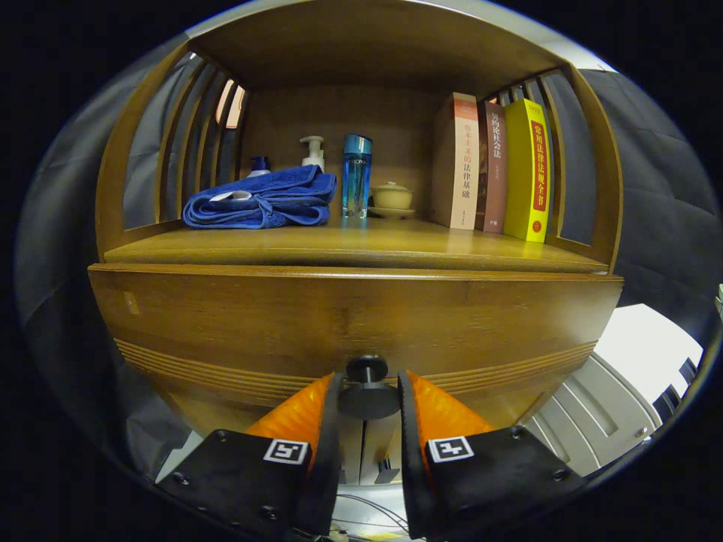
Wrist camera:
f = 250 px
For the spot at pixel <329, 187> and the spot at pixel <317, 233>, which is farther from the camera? The spot at pixel <329, 187>
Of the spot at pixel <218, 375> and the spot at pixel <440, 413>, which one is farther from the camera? The spot at pixel <218, 375>
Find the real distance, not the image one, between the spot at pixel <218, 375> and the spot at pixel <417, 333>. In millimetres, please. 167 millimeters
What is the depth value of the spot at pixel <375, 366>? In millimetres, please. 152 millimeters
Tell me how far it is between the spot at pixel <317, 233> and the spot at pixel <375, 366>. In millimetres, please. 142 millimeters
